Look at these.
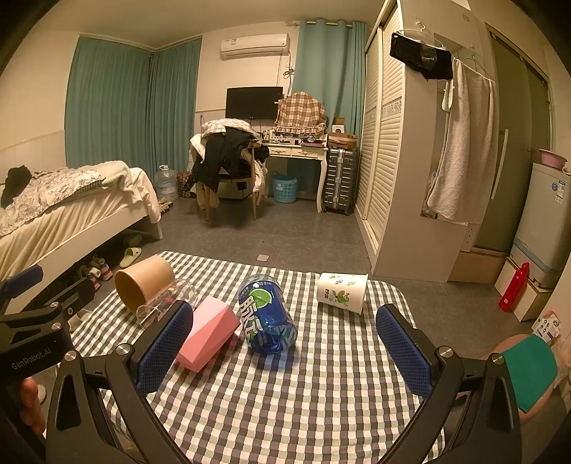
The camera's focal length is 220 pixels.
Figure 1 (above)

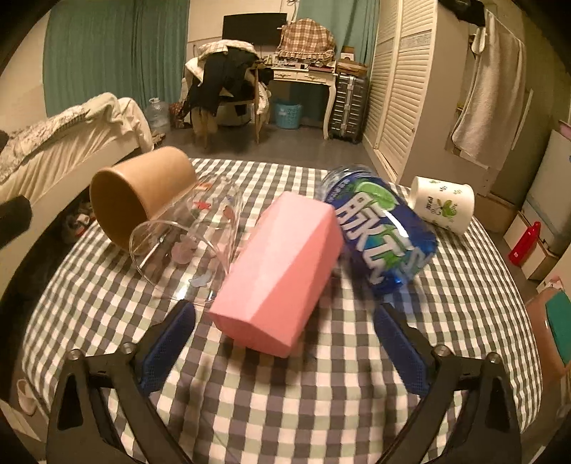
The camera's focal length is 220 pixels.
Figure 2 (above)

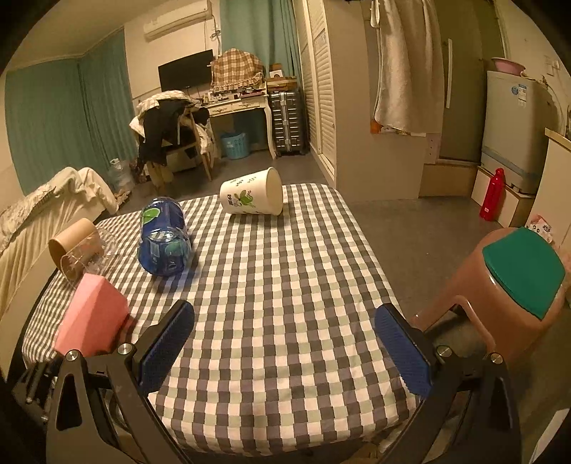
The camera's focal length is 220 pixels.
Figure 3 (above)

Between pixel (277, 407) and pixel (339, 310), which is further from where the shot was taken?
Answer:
The farther one is pixel (339, 310).
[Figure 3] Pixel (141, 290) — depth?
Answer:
Estimated at 229 millimeters.
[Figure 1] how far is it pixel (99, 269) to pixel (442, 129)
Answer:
The distance is about 2220 millimeters.
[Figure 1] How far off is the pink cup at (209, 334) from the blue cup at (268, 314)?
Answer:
81 millimeters or so.
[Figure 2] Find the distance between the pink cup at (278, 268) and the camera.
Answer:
It's about 116 millimeters away.
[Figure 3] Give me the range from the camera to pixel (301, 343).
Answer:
It's 169 millimeters away.
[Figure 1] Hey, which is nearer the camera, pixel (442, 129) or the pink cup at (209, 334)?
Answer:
The pink cup at (209, 334) sits closer.
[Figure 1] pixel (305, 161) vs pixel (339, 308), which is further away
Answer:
Pixel (305, 161) sits farther back.
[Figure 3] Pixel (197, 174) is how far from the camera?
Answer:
2155 millimeters or so.
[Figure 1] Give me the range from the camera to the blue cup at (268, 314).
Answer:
271 millimeters from the camera.
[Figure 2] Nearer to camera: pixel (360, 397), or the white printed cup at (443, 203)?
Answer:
Pixel (360, 397) is in front.
